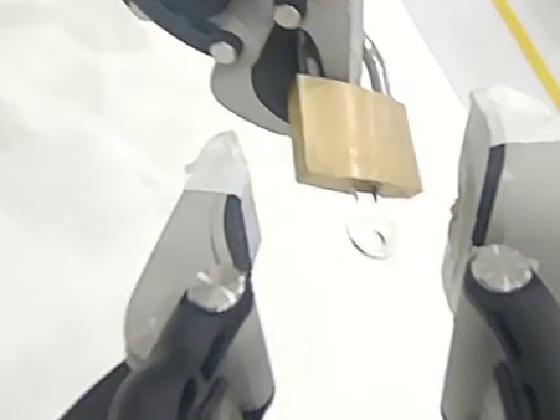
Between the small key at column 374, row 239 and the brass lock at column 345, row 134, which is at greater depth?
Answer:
The small key.
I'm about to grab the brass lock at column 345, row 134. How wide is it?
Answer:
38 mm.
